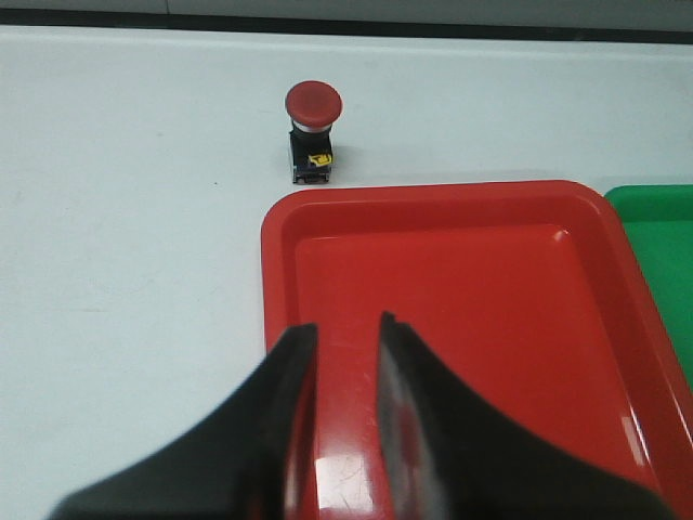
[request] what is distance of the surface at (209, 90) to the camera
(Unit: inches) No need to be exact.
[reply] 18 in
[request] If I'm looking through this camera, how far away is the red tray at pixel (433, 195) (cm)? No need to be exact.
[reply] 38 cm
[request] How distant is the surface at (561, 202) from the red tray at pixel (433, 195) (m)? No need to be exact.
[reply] 0.10 m
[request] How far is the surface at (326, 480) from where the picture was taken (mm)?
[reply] 311 mm
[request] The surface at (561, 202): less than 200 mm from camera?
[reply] No
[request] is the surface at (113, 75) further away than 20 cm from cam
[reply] Yes
